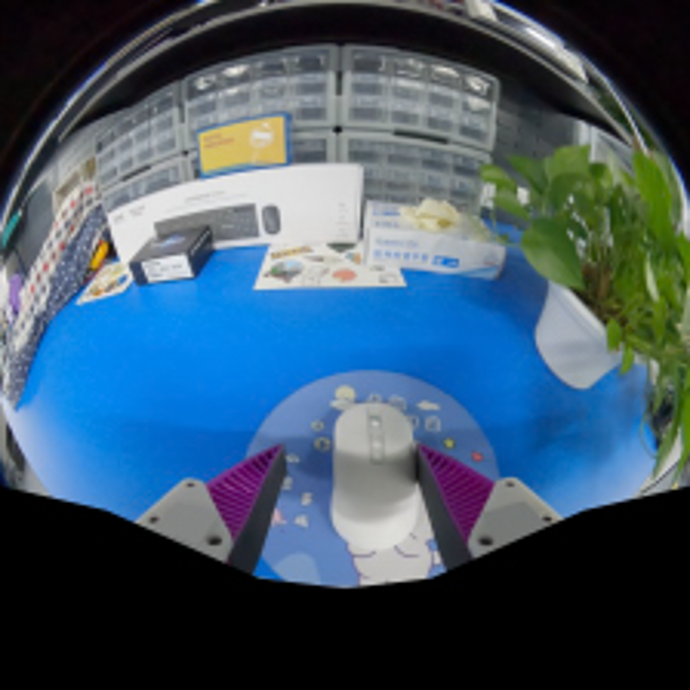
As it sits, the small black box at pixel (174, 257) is 53 mm tall.
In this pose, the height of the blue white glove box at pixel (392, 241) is 68 mm.
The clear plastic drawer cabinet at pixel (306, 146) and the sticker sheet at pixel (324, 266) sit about 220 mm from each other.
